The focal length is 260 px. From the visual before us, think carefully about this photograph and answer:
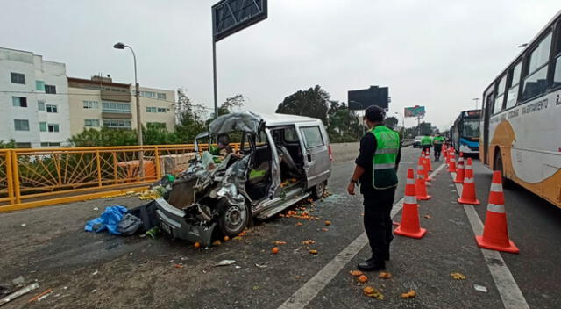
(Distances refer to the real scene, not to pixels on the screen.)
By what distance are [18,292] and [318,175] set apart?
4.86m

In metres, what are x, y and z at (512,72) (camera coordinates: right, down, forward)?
(5.64, -1.99, 6.23)

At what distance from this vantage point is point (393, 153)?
2.83 metres

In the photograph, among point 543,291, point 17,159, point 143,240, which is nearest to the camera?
point 543,291

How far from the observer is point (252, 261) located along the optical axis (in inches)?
123

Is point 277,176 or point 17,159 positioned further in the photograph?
point 17,159

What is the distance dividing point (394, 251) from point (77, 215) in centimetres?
595

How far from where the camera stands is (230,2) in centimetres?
1002

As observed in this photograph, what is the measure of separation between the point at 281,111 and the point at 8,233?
162 feet

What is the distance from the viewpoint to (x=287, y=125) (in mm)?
5152

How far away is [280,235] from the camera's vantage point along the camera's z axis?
3.90 m

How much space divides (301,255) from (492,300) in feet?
6.13

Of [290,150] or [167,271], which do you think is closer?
[167,271]

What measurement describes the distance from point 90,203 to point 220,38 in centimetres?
743

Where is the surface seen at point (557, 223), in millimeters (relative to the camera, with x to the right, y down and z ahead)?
(4499, 1116, 4148)

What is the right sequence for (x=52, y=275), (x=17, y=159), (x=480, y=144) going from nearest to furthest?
(x=52, y=275) < (x=17, y=159) < (x=480, y=144)

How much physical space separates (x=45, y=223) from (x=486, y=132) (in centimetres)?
1216

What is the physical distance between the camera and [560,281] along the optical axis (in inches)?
98.6

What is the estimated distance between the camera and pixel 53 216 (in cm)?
521

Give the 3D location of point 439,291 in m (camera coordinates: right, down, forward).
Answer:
(1.50, 1.29, 2.42)

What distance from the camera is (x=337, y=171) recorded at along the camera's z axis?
11508mm

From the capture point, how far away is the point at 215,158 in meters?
5.23

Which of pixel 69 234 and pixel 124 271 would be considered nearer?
pixel 124 271
